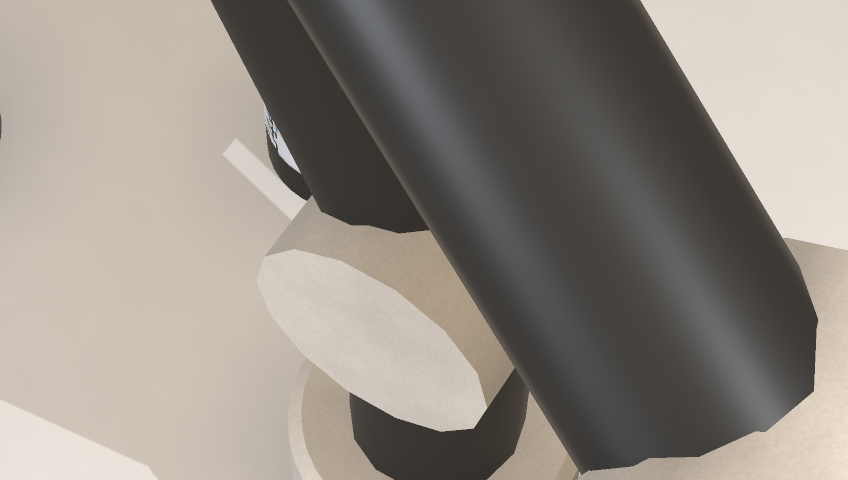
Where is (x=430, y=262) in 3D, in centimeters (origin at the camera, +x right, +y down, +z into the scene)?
(0.2, 0.5, 49.4)

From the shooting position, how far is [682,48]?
729 millimetres

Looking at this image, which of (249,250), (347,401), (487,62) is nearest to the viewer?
(487,62)

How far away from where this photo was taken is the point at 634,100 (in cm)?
34.4

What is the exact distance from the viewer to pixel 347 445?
0.611m

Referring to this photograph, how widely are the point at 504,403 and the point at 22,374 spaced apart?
0.558 ft

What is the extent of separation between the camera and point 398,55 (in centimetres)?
34.2

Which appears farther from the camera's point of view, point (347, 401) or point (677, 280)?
point (347, 401)

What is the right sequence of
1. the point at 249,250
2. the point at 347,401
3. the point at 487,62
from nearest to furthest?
the point at 487,62, the point at 347,401, the point at 249,250

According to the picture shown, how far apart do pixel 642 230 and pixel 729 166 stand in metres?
0.024

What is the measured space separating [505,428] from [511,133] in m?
0.257

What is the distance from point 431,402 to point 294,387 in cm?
10.7

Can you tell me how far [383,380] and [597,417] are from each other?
0.182m

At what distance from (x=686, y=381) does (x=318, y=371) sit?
28.7 cm

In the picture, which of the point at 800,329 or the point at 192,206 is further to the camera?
the point at 192,206

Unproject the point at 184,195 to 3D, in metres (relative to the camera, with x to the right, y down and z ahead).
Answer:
(-0.078, -0.014, 0.695)

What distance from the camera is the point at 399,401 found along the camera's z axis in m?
0.534

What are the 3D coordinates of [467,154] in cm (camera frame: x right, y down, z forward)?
(0.7, -1.4, 34.4)

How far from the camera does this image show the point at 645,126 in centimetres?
34.4

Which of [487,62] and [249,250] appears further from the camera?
[249,250]

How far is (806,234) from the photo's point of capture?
0.692 m

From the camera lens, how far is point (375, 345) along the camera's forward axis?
1.696ft

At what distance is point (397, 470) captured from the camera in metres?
0.599
